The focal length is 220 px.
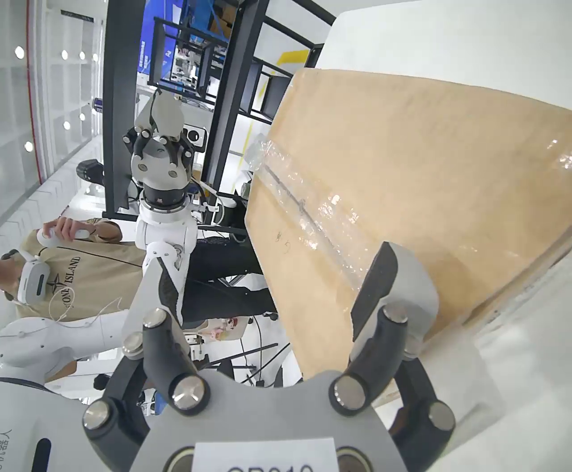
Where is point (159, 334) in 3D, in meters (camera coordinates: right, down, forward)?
(-0.039, 0.031, 0.073)

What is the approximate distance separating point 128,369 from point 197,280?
0.871 m

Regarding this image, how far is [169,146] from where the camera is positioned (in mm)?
277

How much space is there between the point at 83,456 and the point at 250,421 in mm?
466

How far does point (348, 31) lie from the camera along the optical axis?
1.446 ft

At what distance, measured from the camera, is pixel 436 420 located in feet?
0.222

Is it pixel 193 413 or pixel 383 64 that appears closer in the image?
pixel 193 413

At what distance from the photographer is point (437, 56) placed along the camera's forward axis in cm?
27.6

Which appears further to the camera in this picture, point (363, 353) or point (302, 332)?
point (302, 332)

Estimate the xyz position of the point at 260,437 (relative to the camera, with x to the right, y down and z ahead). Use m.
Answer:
(-0.004, 0.053, 0.059)

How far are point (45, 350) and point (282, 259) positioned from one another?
541 millimetres

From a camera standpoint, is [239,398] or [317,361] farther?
[317,361]

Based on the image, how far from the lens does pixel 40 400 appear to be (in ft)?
1.108

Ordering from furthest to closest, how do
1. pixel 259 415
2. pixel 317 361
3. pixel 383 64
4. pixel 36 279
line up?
1. pixel 36 279
2. pixel 383 64
3. pixel 317 361
4. pixel 259 415

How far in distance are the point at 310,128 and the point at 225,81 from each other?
0.838m

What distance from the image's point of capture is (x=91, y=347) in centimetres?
48.5

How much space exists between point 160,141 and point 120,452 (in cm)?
29.2

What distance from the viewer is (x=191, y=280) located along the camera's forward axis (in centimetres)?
86.1

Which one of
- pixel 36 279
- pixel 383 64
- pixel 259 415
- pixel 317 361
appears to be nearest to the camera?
pixel 259 415

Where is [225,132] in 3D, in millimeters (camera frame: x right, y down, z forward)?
(-176, -355, 712)

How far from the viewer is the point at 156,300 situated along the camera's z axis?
8.8 cm

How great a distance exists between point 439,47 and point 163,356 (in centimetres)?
45.4

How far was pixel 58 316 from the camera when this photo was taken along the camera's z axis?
721 millimetres
